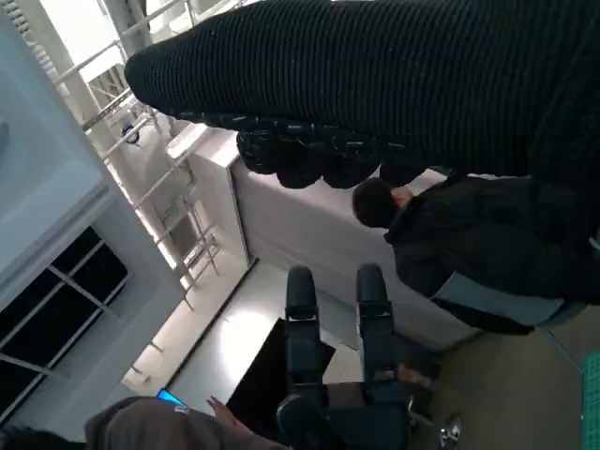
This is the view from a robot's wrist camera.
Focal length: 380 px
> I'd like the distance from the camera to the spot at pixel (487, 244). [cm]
106.5 cm.
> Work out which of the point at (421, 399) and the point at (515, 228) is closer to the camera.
The point at (515, 228).
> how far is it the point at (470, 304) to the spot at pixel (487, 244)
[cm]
35.1 cm.
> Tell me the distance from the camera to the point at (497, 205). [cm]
108.6 cm.
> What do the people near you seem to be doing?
Working in an indoor workspace
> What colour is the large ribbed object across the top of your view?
The large ribbed object is black.
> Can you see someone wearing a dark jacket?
Yes, on the right.
